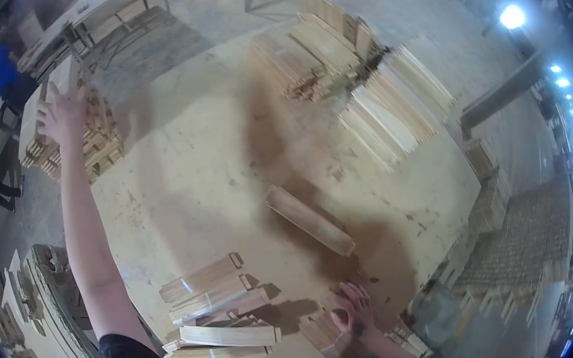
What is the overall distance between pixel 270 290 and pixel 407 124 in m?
0.584

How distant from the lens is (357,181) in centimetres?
61.6

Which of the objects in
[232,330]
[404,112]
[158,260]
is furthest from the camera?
[404,112]

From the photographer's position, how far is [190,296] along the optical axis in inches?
17.71

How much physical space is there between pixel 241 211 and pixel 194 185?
0.483 feet

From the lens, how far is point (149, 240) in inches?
18.95

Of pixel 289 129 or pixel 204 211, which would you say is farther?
pixel 289 129

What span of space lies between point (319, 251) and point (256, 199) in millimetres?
212

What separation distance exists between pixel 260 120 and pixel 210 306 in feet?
1.738

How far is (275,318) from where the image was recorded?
48.6cm

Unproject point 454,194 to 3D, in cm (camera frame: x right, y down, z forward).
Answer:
(63.4, 6.4, 63.7)

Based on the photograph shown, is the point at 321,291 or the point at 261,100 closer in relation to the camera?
the point at 321,291

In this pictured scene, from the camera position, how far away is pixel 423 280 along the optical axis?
0.543 m

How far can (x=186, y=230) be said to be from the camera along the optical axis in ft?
1.665

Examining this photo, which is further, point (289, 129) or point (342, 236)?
point (289, 129)

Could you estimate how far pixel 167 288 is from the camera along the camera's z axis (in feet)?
1.478

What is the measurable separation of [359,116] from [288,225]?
0.397 metres

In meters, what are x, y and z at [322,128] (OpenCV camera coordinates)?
(0.109, -0.152, 0.640)

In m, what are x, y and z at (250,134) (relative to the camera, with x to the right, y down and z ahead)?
(-0.102, -0.128, 0.611)

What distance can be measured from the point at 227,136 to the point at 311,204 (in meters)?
0.305

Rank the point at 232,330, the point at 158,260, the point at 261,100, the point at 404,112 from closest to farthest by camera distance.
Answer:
the point at 232,330 < the point at 158,260 < the point at 404,112 < the point at 261,100

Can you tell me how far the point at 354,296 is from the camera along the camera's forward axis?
1.535ft

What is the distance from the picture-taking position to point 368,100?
1.857 ft
